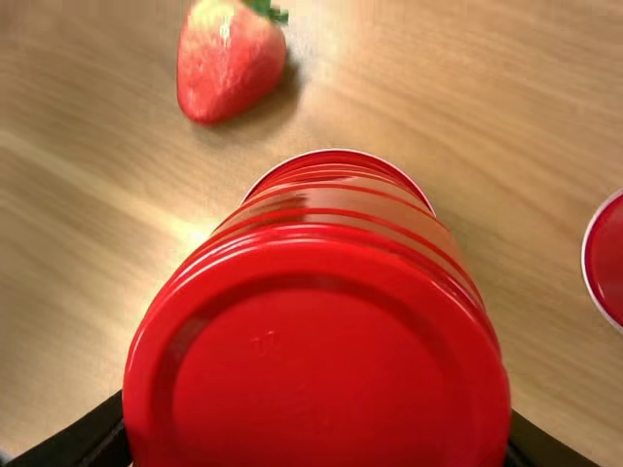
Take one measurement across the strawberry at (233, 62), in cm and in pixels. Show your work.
Actual size ≈ 6.2 cm
Edge pixels: (177, 62), (285, 62)
Size in the image = 285 - 177 = 108 px
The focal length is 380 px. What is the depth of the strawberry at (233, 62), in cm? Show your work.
Distance from the camera = focal length × actual size / size in the image = 380 × 6.2 / 108 = 21.8 cm
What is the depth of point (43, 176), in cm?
25.9
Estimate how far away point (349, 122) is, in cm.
23.8
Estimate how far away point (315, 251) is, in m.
0.055
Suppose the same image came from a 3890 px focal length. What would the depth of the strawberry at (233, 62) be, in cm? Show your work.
Distance from the camera = focal length × actual size / size in the image = 3890 × 6.2 / 108 = 223.3 cm
